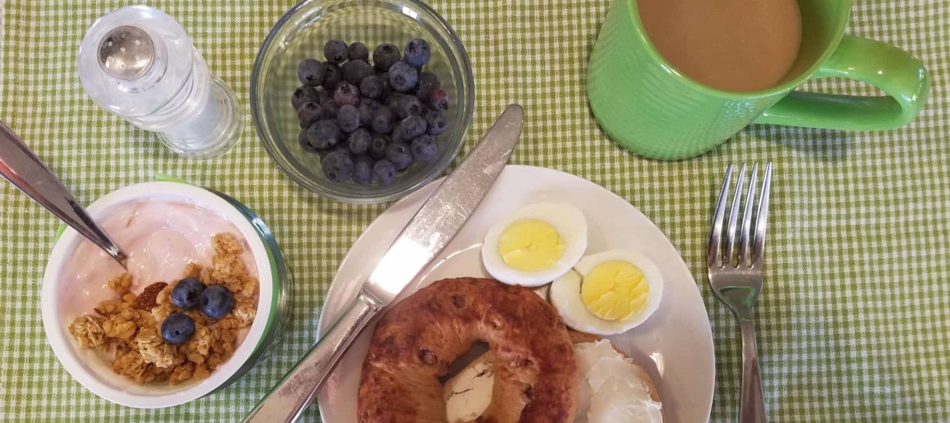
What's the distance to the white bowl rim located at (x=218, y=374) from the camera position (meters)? The depth is 0.292 m.
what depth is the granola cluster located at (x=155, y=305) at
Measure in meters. Around 0.311 m.
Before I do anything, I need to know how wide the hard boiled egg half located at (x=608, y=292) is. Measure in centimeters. 3.6 cm
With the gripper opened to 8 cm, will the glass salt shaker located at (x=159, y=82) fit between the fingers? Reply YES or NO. YES
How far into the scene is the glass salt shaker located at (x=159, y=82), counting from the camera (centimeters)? Looks like 29.8 cm.
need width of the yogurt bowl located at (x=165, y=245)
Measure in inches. roughly 4.0 in
